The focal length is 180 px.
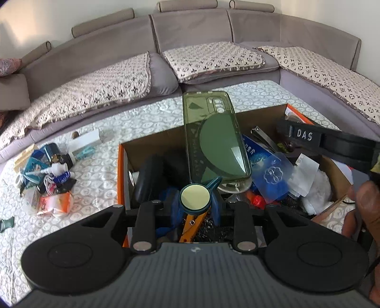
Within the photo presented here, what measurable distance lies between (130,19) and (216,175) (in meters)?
1.60

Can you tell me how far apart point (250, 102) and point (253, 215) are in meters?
0.45

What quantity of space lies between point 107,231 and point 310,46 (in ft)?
6.82

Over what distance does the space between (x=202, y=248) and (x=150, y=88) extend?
89.3 centimetres

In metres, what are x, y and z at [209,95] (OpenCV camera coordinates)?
(0.025, -0.094, 0.285)

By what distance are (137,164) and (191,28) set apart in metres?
1.58

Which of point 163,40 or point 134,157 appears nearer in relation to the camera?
point 134,157

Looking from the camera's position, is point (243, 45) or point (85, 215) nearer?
point (85, 215)

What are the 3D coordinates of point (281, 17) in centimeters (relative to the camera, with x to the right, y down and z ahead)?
(101.5, -158.9, 144.0)

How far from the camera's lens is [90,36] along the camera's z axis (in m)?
1.07

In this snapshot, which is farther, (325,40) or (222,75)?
(325,40)

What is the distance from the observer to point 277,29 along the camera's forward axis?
152.9cm

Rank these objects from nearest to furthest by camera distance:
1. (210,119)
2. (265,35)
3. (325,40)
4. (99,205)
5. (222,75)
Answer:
(210,119)
(99,205)
(222,75)
(325,40)
(265,35)

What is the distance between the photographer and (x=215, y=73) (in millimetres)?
924

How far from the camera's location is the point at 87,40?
1073mm

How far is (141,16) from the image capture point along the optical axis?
1.16 meters

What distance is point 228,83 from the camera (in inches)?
39.08

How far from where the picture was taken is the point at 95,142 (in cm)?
41.0

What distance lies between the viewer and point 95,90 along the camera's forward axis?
82.2 cm

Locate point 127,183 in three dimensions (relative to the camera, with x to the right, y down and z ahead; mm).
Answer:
(-85, 40, 208)

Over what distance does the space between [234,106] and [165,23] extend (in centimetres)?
132.6

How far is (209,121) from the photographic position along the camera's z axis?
0.26 m

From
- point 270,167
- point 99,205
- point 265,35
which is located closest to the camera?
point 270,167
